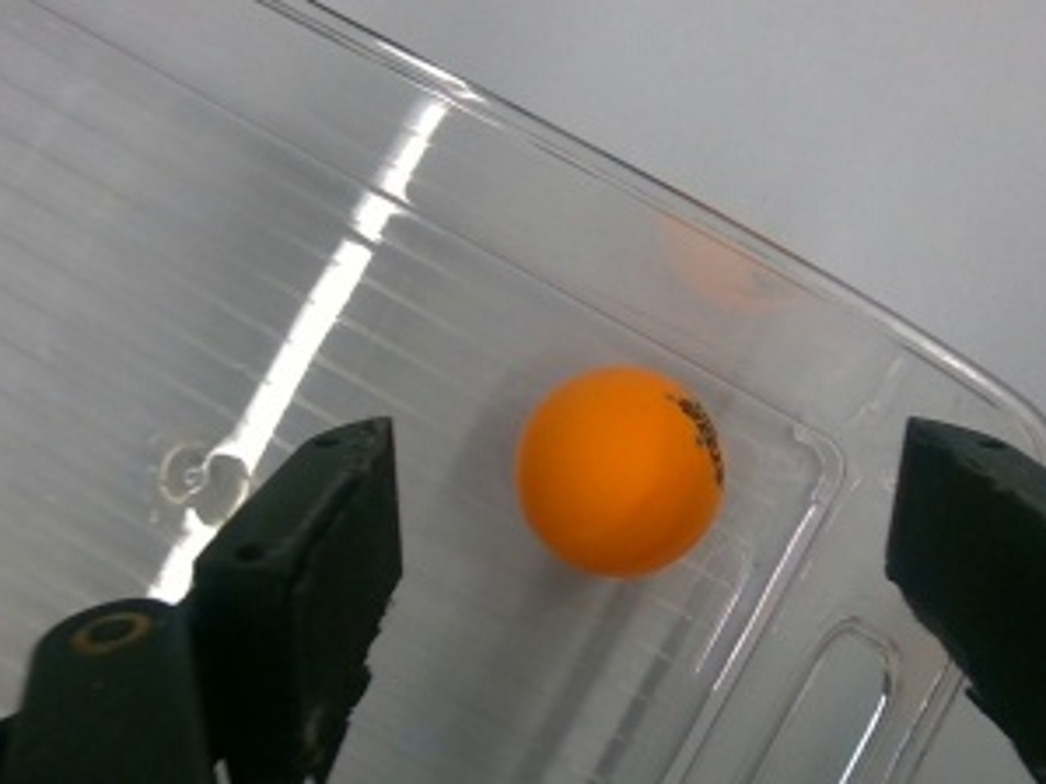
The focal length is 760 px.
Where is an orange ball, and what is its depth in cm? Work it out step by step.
Position in the image: (620, 477)
Opposite edges: (516, 472), (722, 472)
Apparent size = 722 - 516 = 206 px
Actual size ~ 3.9 cm
Distance from the camera = focal length * actual size / apparent size = 760 * 3.9 / 206 = 14.4 cm
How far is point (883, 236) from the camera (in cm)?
18.1
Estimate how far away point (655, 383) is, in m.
0.143
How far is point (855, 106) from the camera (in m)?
0.180
